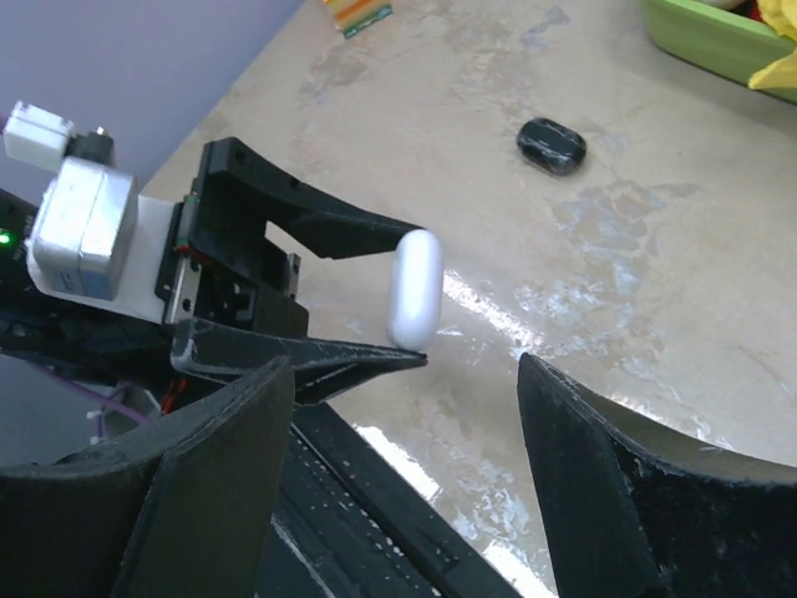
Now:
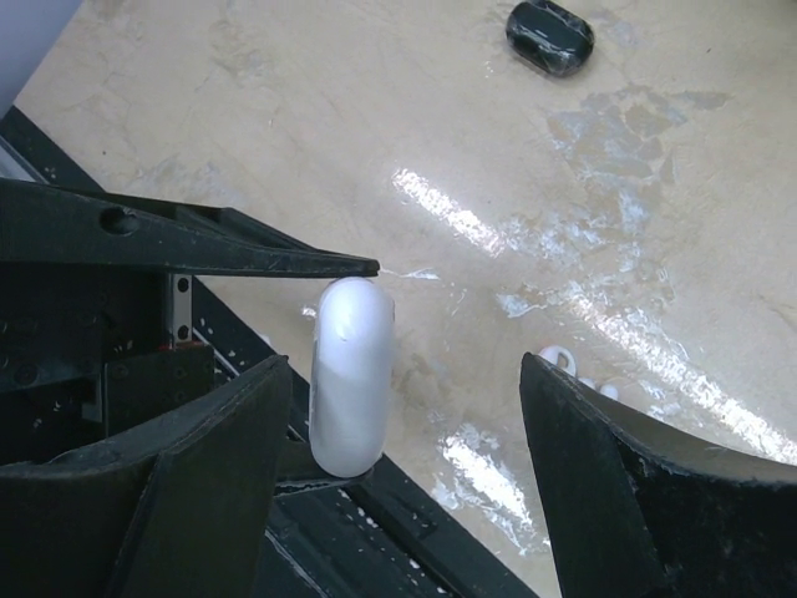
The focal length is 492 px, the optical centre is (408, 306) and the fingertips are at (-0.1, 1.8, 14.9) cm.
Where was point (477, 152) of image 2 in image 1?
[495, 234]
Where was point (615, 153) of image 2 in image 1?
[608, 232]
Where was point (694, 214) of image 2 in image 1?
[677, 279]
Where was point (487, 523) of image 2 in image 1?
[503, 554]
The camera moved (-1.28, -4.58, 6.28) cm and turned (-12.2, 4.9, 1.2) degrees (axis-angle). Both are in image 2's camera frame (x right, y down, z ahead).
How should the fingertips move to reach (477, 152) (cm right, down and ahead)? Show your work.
Match in image 1: (495, 234)
Lens distortion: small
With the camera's turn undone = (495, 234) rotated by (12.2, -4.9, -1.2) degrees = (453, 122)
Disparity in y = 122 - 152 = -30 px
Pixels from centre = 122 - 306 = -184 px
Depth = (focal length * move down - pixels from centre * move ahead) / disparity = (492 * (-4.58) - (-184) * 6.28) / (-30) = (-2253.36 - (-1155.52)) / (-30) = -1097.84 / (-30) = 36.6 cm
Right of the camera = (x - centre x) * depth / focal length = (477 - 408) * 36.6 / 492 = 5.1 cm
Down from the camera = (y - centre y) * depth / focal length = (152 - 306) * 36.6 / 492 = -11.5 cm
From the fingertips = (right, down, depth) - fingertips = (5.1, -11.5, 36.6) - (-0.1, 1.8, 14.9) = (5.2, -13.3, 21.7) cm
Between the fingers? no
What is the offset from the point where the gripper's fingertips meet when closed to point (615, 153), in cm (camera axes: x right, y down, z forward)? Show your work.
Match in image 1: (608, 232)
Lens distortion: small
With the camera's turn undone = (608, 232) rotated by (12.2, -4.9, -1.2) degrees = (567, 120)
Disparity in x = 567 - 615 = -48 px
Pixels from centre = 567 - 408 = 159 px
Depth = (focal length * move right - pixels from centre * move ahead) / disparity = (492 * (-1.28) - 159 * 6.28) / (-48) = (-629.76 - 998.52) / (-48) = -1628.28 / (-48) = 33.9 cm
Right of the camera ~ 14.5 cm
Down from the camera ~ -10.7 cm
From the fingertips = (right, down, depth) - fingertips = (14.5, -10.7, 33.9) - (-0.1, 1.8, 14.9) = (14.6, -12.5, 19.0) cm
Between the fingers? no
